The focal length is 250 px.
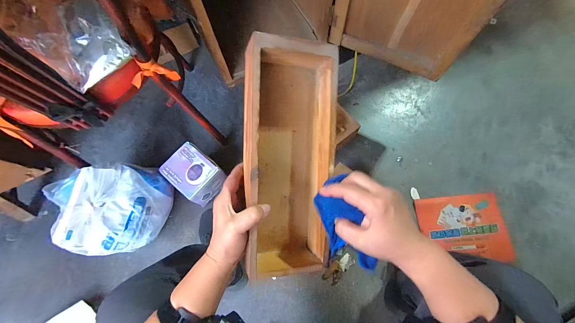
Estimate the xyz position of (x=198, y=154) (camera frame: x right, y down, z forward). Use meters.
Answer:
(-0.263, -0.020, 0.735)

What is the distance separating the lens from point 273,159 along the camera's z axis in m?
0.379

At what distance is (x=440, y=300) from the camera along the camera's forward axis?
272 millimetres

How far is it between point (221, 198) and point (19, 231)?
0.924 metres

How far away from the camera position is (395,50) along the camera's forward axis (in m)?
0.712

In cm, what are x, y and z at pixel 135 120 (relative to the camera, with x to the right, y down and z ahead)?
(-54.2, -14.8, 88.7)

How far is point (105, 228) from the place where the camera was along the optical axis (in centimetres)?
61.7

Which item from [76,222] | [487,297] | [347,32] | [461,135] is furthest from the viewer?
[461,135]

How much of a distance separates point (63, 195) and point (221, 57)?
1.703 ft

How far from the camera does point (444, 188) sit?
81.5cm

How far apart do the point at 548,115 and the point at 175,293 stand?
1215mm

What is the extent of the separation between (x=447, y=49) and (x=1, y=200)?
128.4 centimetres

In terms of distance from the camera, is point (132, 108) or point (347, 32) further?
point (132, 108)

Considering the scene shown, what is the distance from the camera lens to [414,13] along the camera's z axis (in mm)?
596

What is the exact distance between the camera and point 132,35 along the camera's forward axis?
0.433 metres

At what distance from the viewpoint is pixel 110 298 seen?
0.362m

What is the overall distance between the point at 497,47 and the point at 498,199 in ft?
2.040

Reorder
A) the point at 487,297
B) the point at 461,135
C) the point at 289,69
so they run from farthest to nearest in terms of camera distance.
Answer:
the point at 461,135 > the point at 289,69 > the point at 487,297

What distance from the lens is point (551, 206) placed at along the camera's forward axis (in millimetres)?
785

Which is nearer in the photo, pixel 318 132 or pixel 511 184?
pixel 318 132

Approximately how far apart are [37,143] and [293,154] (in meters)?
0.593

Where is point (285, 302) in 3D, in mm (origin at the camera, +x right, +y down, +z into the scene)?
(-7, 411, 726)

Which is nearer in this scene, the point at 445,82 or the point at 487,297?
the point at 487,297
